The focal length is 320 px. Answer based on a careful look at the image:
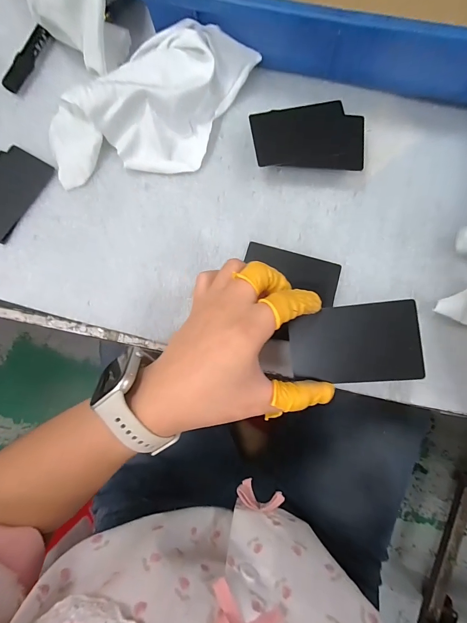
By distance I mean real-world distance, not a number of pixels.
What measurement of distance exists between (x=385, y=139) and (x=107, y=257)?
285 millimetres

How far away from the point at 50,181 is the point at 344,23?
28.8 cm

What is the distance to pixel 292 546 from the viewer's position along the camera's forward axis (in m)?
0.24

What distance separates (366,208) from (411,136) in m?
0.09

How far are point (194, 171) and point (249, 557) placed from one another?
12.76 inches

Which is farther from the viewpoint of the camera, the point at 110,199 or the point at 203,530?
the point at 110,199

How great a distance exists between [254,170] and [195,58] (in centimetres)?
11.1

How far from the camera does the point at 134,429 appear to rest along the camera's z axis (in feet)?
0.66

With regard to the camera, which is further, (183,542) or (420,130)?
(420,130)

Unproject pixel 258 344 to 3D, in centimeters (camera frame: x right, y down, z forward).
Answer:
(1.5, 2.0, 19.0)

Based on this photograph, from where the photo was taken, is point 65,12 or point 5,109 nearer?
point 65,12

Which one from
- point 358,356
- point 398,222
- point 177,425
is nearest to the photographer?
point 177,425

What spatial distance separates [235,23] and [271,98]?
0.07 m

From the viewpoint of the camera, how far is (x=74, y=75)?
32.5 cm

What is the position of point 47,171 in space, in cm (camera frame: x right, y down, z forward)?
(-17.8, -13.3, 30.5)

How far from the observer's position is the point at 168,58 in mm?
287

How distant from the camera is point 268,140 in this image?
11.19 inches

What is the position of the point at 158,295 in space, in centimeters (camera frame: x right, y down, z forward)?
(-6.7, -1.5, 28.6)

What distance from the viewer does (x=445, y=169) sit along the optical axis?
0.30 meters

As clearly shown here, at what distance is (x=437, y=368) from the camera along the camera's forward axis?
27.0cm

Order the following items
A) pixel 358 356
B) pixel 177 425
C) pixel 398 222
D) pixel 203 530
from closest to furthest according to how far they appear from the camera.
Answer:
1. pixel 177 425
2. pixel 358 356
3. pixel 203 530
4. pixel 398 222

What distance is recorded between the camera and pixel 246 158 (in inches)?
12.04

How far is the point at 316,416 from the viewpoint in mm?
390
